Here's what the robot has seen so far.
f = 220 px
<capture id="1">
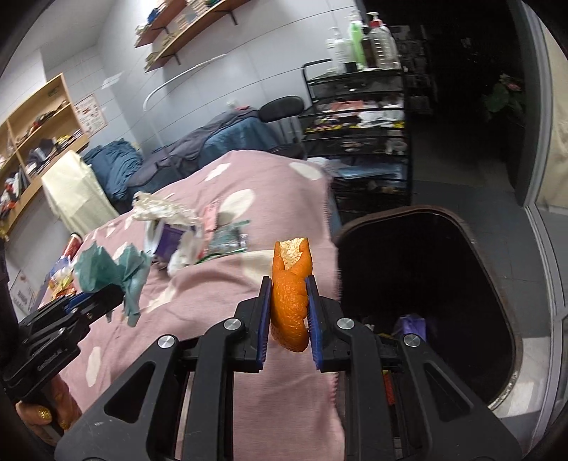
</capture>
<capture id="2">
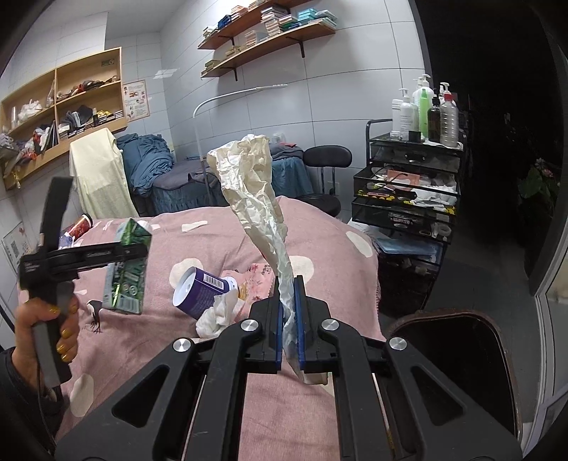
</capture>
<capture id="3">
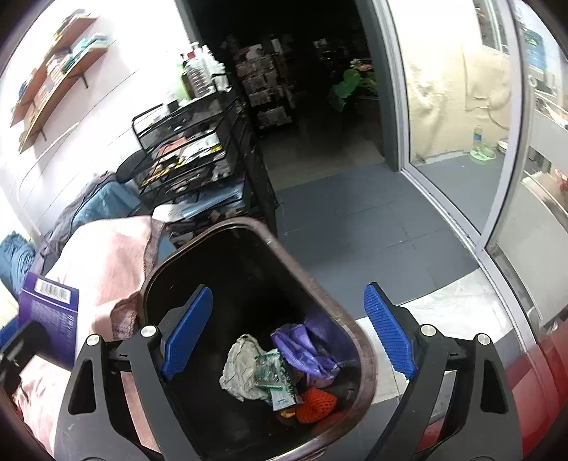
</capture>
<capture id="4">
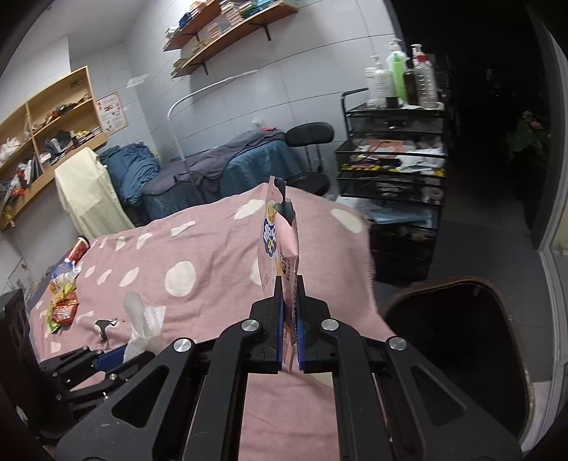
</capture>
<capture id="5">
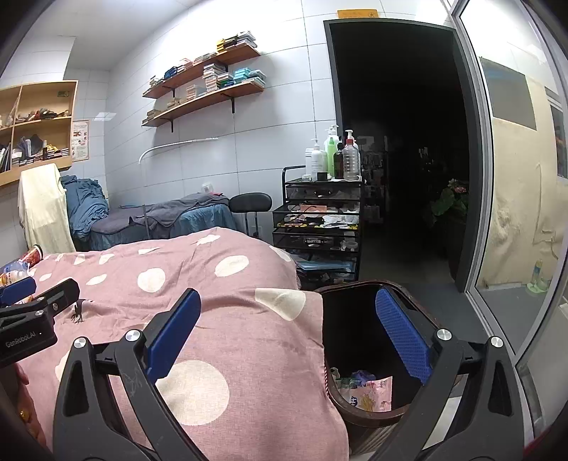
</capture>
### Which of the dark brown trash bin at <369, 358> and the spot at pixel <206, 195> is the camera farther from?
the spot at pixel <206, 195>

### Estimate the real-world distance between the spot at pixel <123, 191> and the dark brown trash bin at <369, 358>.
about 290.5 centimetres

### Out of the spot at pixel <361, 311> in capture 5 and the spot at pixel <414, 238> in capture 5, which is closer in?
the spot at pixel <361, 311> in capture 5

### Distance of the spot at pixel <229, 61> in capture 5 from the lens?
about 125.1 centimetres

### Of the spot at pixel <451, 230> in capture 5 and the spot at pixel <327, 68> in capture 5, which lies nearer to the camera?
the spot at pixel <327, 68> in capture 5

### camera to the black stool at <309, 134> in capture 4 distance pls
about 117.8 centimetres

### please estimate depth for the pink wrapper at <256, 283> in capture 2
about 26.7 centimetres

